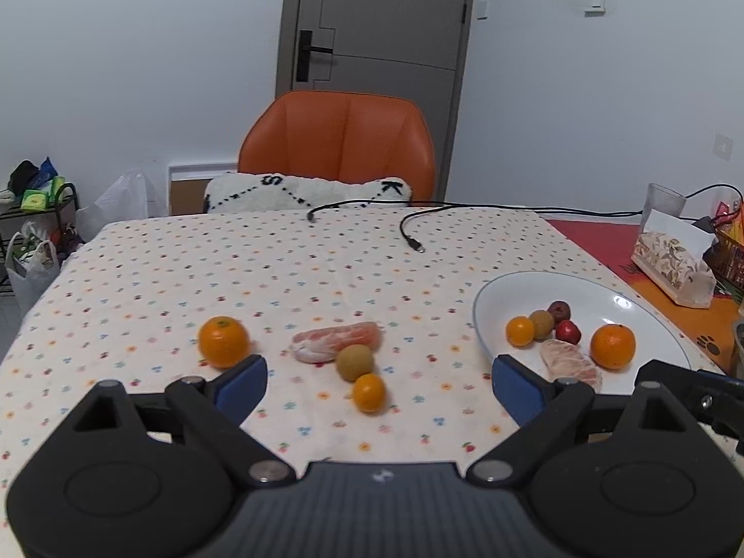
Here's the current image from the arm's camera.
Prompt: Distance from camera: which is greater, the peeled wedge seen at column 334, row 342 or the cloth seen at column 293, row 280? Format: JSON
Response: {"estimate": "cloth"}

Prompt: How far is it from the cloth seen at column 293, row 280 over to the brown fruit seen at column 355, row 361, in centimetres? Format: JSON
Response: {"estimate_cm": 14.8}

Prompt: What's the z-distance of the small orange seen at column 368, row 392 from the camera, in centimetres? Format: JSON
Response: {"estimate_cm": 23.2}

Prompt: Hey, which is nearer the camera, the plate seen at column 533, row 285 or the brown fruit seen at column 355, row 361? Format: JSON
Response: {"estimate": "brown fruit"}

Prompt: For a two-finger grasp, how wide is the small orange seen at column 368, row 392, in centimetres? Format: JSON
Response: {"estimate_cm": 2.3}

